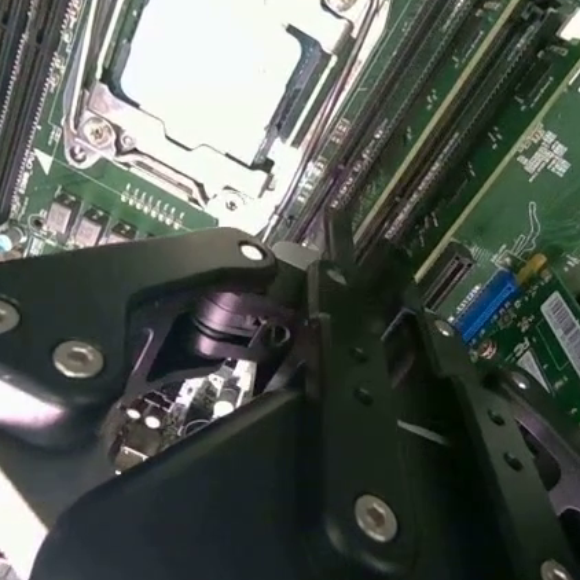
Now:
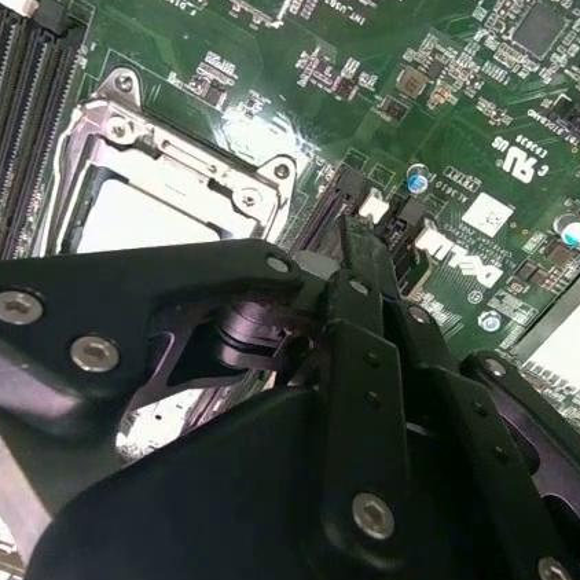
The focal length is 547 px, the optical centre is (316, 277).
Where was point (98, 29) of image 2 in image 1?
out of view
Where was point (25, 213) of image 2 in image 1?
[59, 29]
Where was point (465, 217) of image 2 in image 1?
out of view
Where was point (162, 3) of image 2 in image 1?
out of view
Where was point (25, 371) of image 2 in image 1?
moved
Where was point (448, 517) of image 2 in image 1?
on the gripper
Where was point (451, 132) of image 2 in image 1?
out of view
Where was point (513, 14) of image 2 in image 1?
out of view
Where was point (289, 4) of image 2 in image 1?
out of view
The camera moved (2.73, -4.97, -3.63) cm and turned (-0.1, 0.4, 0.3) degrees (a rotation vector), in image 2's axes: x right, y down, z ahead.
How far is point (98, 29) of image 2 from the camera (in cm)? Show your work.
Same point in image 1: out of view, so can't triangulate
Estimated depth ~ 16.2 cm
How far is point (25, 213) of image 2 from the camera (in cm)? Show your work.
Same point in image 1: (59, 29)
Lens distortion: small
Corrected for the turn = (59, 29) rotated by (0.1, -0.4, -0.3) degrees = (53, 28)
Parallax in y = 28 - 213 = -185 px
Pixels from centre = 28 - 277 = -249 px
Depth = (focal length * move down - pixels from centre * move ahead) / parallax = (547 * (-4.97) - (-249) * (-3.63)) / (-185) = (-2718.59 - 903.87) / (-185) = -3622.46 / (-185) = 19.6 cm
